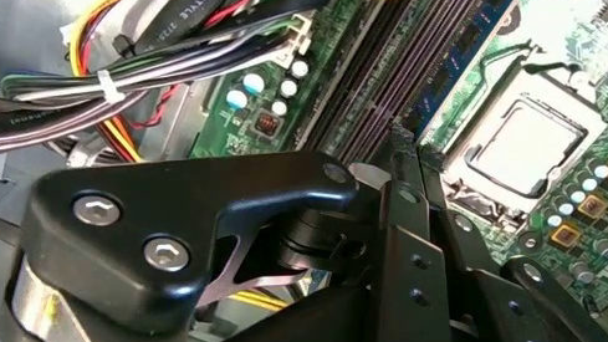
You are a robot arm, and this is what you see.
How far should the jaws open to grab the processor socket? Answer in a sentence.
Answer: In reality, the processor socket is 6 cm wide.
